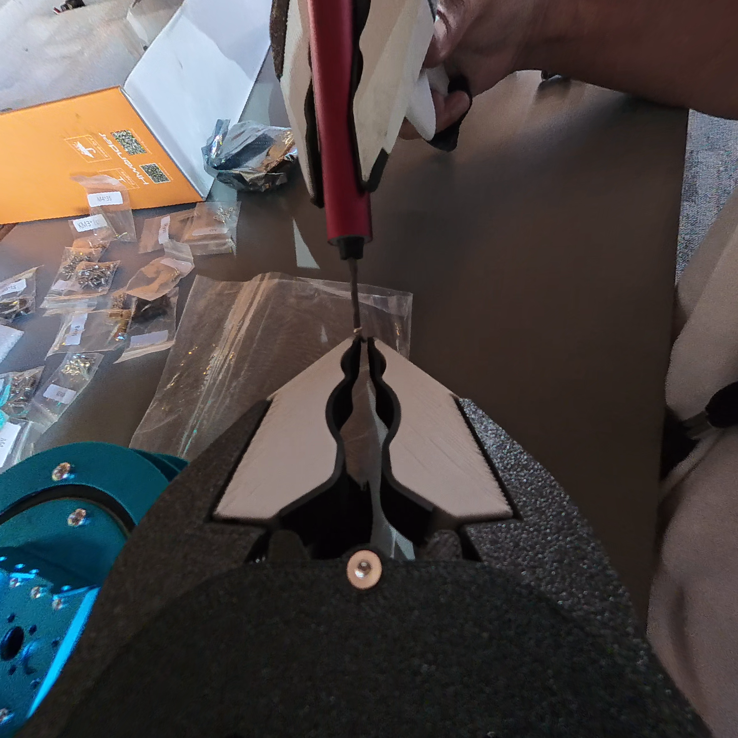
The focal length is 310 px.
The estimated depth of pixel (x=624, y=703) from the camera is 3.9 cm.
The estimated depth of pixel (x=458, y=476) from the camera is 7.2 cm.
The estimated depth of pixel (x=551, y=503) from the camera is 6.6 cm.
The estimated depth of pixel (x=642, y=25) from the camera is 19.0 cm.
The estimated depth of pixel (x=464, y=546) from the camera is 6.0 cm.
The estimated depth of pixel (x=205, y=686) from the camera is 4.0 cm.
